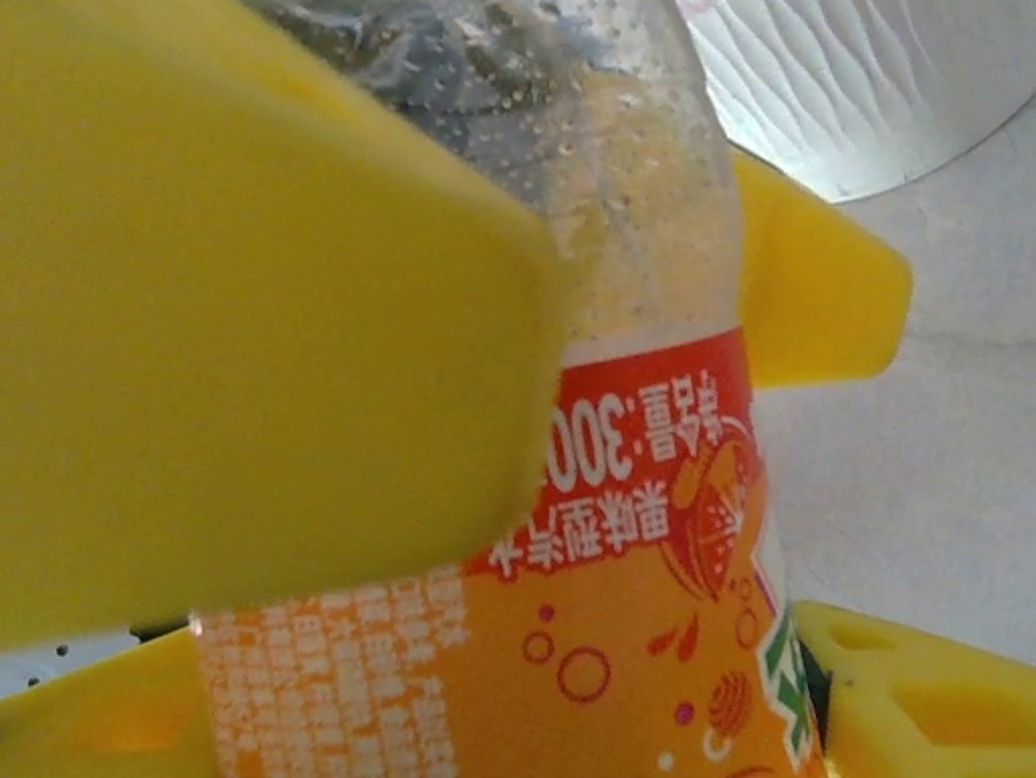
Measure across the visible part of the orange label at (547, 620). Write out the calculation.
Real size ≈ 4.5 cm
Edge pixels: (208, 687), (771, 577)
Apparent size = √((771 - 208)² + (687 - 577)²) = 574 px
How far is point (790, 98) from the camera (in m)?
0.403
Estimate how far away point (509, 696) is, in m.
0.055
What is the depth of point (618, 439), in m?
0.059
